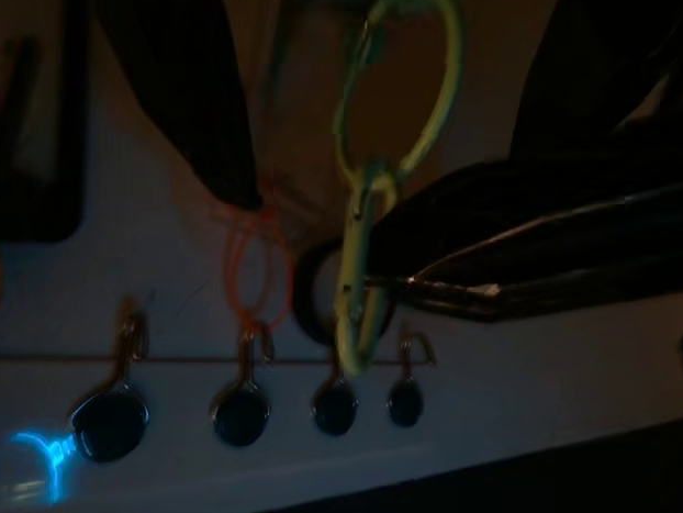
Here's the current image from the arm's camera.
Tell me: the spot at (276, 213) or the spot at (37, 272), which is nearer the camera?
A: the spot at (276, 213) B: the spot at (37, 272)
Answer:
B: the spot at (37, 272)
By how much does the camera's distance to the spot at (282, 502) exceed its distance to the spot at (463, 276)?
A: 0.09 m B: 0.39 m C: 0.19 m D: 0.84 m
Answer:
A: 0.09 m
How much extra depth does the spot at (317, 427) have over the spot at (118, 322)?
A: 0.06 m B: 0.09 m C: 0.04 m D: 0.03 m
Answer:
C: 0.04 m
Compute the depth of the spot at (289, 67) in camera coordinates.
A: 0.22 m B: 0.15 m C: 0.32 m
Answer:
B: 0.15 m
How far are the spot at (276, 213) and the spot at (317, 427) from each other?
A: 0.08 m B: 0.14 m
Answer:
A: 0.08 m
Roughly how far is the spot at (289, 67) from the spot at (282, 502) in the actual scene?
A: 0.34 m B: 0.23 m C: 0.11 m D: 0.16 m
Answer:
D: 0.16 m
